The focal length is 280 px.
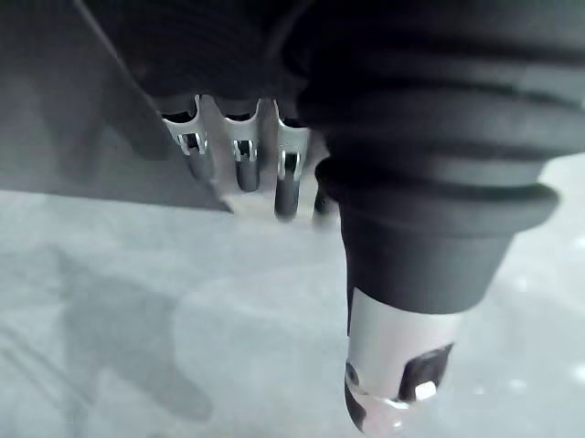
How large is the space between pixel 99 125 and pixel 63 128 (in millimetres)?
27

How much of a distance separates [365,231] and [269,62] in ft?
0.146

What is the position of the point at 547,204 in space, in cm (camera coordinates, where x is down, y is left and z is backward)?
(-0.4, -4.5, -5.0)

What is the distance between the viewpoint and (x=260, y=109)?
11.8cm

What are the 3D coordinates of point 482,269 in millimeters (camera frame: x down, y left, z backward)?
(8, -36, -54)

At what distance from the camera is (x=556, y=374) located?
0.431 feet

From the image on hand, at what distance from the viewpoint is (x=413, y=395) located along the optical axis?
0.238 ft

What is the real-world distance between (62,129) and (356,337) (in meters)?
0.209

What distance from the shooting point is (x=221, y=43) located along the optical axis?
66mm

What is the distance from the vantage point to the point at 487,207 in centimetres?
4.7

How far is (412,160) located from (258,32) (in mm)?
43

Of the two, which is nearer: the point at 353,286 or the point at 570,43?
the point at 570,43

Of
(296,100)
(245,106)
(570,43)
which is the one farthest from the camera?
(245,106)

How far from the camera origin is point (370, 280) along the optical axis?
0.060 m

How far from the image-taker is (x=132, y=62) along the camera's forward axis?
0.231ft

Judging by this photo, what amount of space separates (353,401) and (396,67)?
8.8cm

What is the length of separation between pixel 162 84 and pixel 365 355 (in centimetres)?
9.4

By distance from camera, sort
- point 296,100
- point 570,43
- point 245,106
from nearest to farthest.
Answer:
point 570,43, point 296,100, point 245,106

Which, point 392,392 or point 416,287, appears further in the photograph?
point 392,392

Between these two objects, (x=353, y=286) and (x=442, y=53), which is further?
(x=353, y=286)

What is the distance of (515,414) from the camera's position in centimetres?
13.1

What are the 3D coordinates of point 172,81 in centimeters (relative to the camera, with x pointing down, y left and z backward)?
(-4.2, 3.7, -8.0)

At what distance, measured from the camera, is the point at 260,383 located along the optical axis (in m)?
0.151
